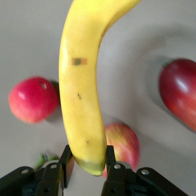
1. Tell me if the pinker round fruit at [32, 99] is wider than 3.2 cm. (Y/N)
Y
